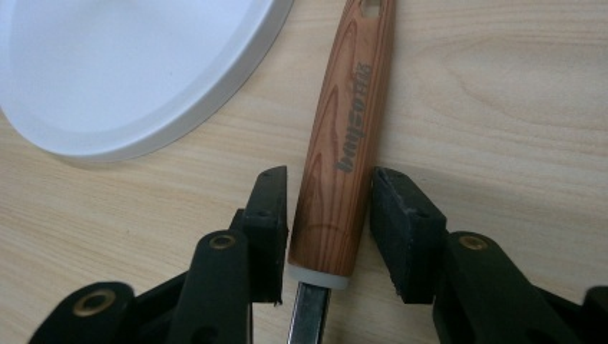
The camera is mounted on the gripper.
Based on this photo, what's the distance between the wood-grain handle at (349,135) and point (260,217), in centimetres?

4.2

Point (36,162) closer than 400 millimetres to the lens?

Yep.

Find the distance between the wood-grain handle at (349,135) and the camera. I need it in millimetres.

97

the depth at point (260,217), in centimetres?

7.0

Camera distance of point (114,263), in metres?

0.148

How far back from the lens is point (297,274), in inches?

3.4

